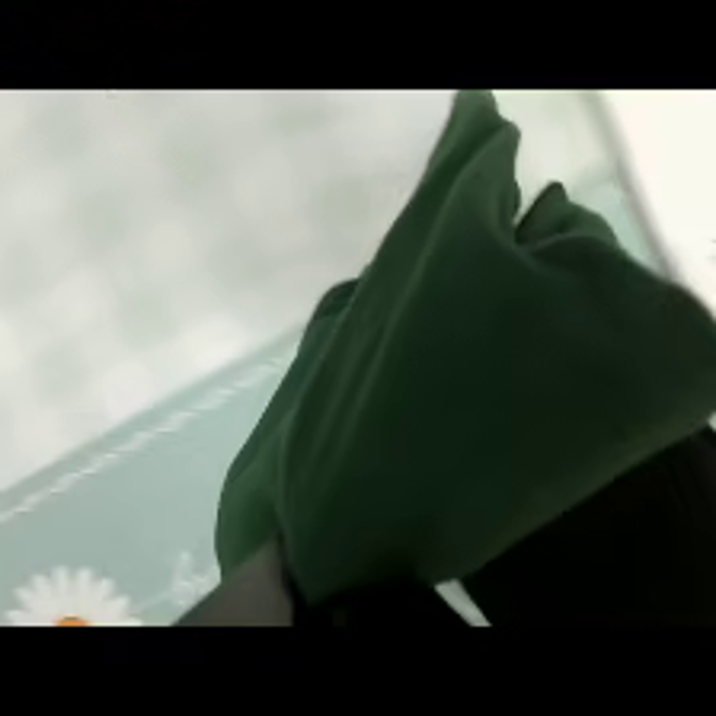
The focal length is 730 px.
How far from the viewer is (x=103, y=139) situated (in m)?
0.564

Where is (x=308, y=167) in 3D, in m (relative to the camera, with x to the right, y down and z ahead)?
(-0.002, -0.168, 0.536)

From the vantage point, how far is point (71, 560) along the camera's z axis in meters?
0.600

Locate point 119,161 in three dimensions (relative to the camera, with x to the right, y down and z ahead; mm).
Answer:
(-147, -182, 563)

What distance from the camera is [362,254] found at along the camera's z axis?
0.529m

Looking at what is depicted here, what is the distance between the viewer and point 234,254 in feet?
1.817

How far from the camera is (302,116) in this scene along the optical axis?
0.532 m

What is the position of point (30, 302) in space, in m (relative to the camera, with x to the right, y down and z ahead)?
(-0.226, -0.077, 0.591)

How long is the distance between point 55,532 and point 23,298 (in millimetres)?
192

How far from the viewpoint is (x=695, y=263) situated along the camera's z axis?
47.5cm

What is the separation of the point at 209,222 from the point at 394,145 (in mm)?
148

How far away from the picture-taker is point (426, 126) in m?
0.509

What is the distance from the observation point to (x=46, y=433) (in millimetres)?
598

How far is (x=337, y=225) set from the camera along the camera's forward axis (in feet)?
1.757

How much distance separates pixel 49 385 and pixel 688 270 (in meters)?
0.476

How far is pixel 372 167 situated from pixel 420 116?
0.047 m

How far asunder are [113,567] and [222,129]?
0.355 metres
